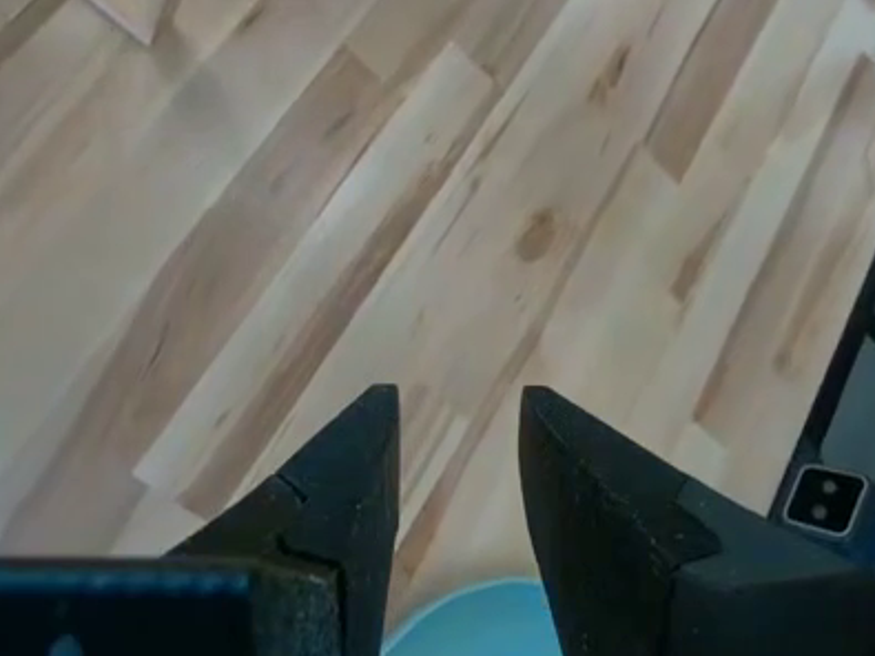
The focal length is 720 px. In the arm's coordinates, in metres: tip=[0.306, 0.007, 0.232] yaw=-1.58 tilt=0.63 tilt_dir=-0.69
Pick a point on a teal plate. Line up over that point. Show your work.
Teal plate: at (479, 639)
Spot straight below the gripper: (205, 399)
Gap right in the picture: about 0.146 m
Gap up in the picture: about -0.129 m
Picture right, in the arm's axes = (cos(yaw), sin(yaw)) = (cos(-1.58), sin(-1.58)) = (-0.009, -1.000)
Picture up, in the arm's axes = (-sin(yaw), cos(yaw)) = (1.000, -0.009)
Move = gap right * picture right + gap up * picture up = 0.146 * (-0.009, -1.000) + (-0.129) * (1.000, -0.009) = (-0.130, -0.145) m
Goal = tip + move = (0.306, 0.007) + (-0.130, -0.145) = (0.176, -0.138) m
Distance to move = sqrt((-0.130)^2 + (-0.145)^2) = 0.195 m
Lined up to begin with (within 0.02 m)? 0.195 >= 0.02, so no
